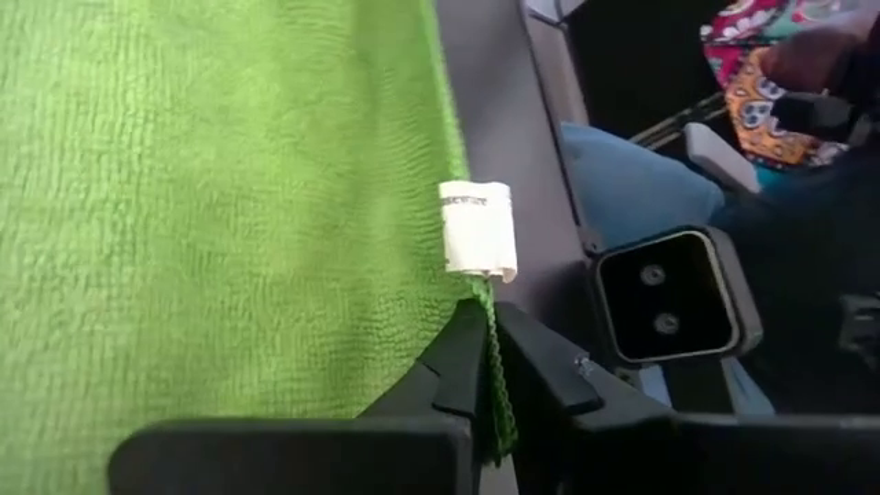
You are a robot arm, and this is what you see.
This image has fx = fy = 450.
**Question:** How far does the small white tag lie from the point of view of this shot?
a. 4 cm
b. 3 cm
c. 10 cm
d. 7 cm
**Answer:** c

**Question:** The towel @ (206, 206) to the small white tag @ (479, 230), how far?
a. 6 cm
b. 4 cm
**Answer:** a

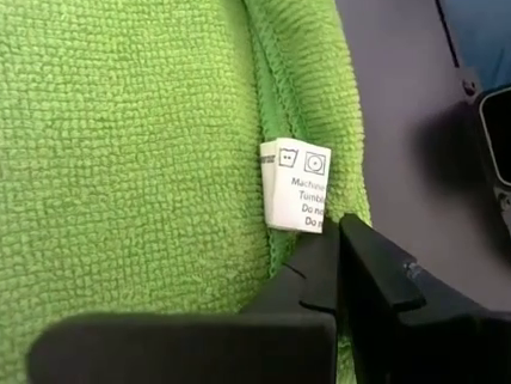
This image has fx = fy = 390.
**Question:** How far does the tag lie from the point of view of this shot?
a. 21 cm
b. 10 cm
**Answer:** b

